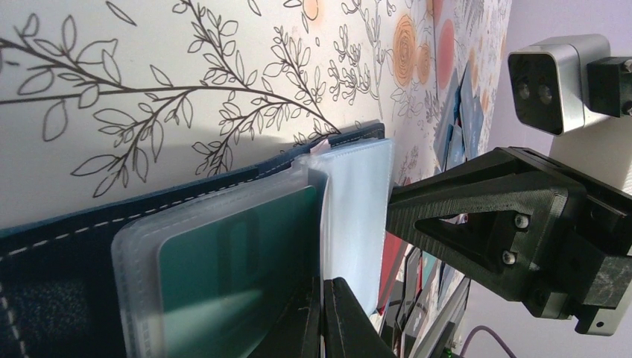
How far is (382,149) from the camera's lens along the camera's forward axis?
6.04 inches

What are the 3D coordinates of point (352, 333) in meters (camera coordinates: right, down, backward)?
(0.007, 0.029, -0.061)

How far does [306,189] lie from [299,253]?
0.022 m

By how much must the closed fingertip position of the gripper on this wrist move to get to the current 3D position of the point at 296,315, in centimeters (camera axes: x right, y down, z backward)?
(-0.6, -0.5, 2.6)

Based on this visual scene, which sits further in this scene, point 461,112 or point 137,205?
point 461,112

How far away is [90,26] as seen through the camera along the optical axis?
2.29 inches

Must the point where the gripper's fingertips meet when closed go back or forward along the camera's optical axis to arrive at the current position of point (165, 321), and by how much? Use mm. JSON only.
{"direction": "back", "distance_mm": 25}

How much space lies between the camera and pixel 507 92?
65.4 cm

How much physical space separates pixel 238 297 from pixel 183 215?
0.094 ft

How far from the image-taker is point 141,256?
6.5cm

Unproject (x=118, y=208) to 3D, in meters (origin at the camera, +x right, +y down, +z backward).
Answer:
(-0.041, 0.006, -0.066)

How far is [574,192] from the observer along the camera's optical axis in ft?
0.472

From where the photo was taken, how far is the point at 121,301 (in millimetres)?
67

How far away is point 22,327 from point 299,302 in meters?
0.051

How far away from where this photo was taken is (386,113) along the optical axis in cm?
17.9

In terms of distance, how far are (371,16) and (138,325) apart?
0.146 m

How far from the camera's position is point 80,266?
6.1 centimetres

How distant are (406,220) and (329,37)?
0.103 m

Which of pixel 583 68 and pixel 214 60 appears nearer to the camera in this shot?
pixel 214 60

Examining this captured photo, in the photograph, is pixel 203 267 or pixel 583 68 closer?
pixel 203 267

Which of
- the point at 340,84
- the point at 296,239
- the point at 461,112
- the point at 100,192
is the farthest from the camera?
the point at 461,112

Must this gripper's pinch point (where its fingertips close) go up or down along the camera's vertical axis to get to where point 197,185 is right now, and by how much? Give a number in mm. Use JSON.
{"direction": "up", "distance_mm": 33}

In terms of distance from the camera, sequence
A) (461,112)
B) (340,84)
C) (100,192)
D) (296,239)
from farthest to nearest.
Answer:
1. (461,112)
2. (340,84)
3. (296,239)
4. (100,192)

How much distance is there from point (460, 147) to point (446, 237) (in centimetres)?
22.5

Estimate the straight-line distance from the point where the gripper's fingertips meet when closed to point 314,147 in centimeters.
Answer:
5.5

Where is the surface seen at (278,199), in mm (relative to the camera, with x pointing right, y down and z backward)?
(-11, 6, -93)

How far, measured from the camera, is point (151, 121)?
0.070 metres
